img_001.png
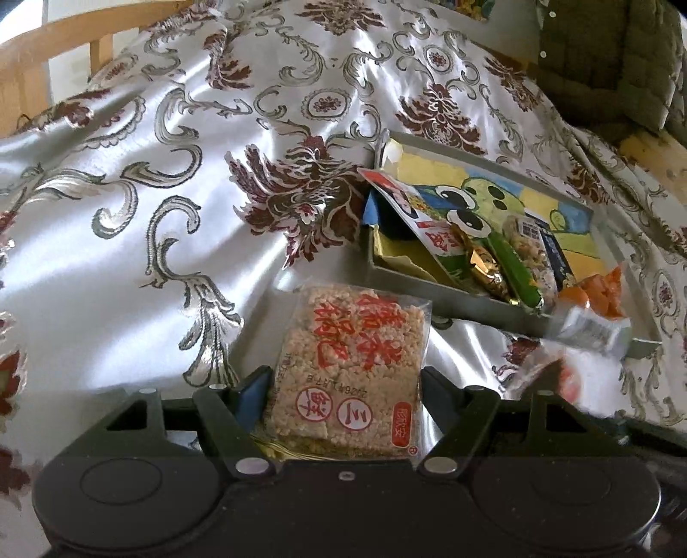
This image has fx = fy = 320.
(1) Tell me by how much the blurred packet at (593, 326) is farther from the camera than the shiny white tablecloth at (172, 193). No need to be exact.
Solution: 49 mm.
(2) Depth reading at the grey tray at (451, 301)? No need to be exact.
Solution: 210 mm.
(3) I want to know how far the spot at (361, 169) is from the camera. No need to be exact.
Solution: 263 mm.
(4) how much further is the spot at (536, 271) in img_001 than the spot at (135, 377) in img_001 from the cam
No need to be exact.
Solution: 138 mm.
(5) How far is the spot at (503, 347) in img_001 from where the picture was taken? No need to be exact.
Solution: 220 mm.
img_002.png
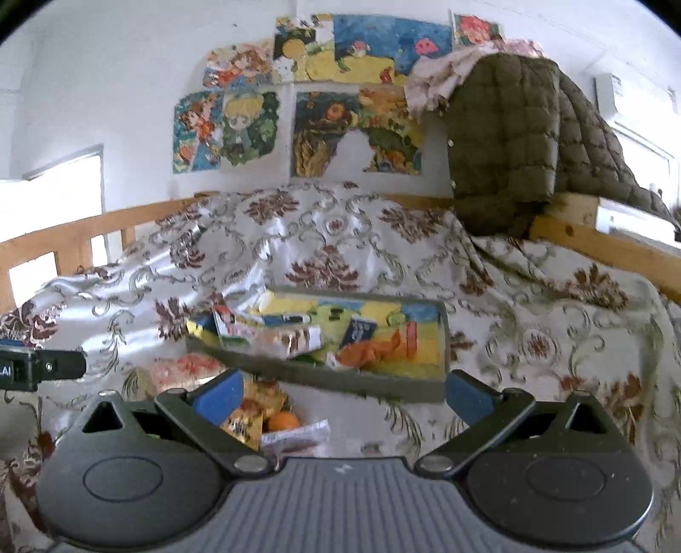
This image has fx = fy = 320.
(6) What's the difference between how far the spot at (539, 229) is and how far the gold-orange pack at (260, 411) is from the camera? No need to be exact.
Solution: 364 mm.
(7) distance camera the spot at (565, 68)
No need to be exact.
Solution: 950 mm.
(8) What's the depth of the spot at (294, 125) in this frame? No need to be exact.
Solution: 1129 mm.
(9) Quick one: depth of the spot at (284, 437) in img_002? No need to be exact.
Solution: 278 mm.
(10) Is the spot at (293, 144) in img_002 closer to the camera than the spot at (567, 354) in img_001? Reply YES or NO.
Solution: NO.
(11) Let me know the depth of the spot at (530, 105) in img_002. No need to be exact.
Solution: 617 mm.
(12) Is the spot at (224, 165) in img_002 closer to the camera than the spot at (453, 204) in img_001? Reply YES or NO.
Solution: NO.
